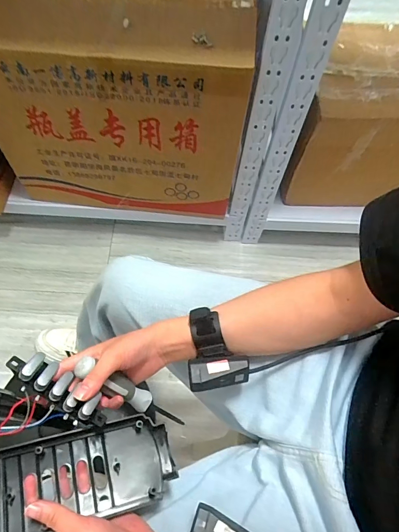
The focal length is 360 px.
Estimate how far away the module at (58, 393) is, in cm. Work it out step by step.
Edge pixels: (6, 364), (98, 408)
True span ≈ 10.6 cm
Apparent span = √((98 − 6)² + (408 − 364)²) = 102 px
Distance from the camera = focal length × true span / apparent span = 360 × 10.6 / 102 = 37.4 cm
